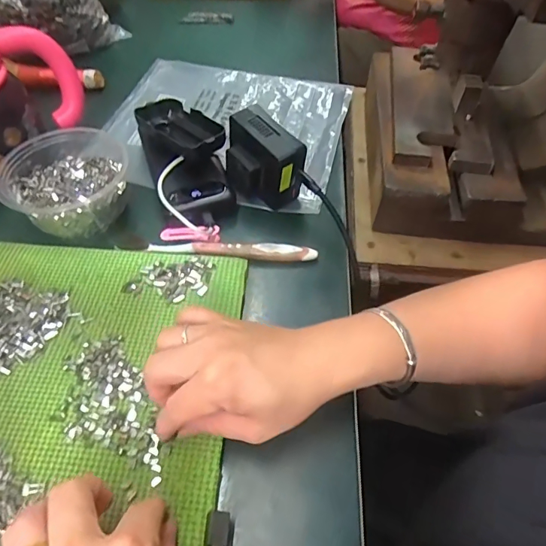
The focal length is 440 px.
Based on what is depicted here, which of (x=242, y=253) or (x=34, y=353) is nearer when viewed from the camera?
(x=34, y=353)

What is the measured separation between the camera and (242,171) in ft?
1.375

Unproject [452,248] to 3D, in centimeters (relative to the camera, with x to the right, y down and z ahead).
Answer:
(17.6, -2.4, 42.8)

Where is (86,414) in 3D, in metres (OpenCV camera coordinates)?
(-0.131, 0.099, 0.306)

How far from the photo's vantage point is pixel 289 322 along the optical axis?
0.380m

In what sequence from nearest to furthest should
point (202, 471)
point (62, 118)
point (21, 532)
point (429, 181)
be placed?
point (21, 532) → point (202, 471) → point (429, 181) → point (62, 118)

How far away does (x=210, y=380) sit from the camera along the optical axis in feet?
0.807

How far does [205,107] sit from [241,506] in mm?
464

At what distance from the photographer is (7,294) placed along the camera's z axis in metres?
0.368

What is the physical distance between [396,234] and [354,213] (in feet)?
0.161

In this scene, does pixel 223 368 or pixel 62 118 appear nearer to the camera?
pixel 223 368

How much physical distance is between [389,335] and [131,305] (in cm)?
21.0

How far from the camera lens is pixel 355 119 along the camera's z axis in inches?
22.17

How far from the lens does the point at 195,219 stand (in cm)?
42.1

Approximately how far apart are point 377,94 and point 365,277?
0.707ft

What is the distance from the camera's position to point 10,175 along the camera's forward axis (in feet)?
1.324

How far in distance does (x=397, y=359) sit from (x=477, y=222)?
196 millimetres

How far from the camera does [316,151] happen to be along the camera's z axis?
49.8cm

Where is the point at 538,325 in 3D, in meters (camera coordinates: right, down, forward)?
(0.172, 0.034, 0.283)

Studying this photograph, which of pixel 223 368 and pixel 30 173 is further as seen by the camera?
pixel 30 173

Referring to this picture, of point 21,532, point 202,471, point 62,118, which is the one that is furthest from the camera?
point 62,118

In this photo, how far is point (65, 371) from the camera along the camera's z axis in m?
0.327

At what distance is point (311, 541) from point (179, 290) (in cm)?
20.8
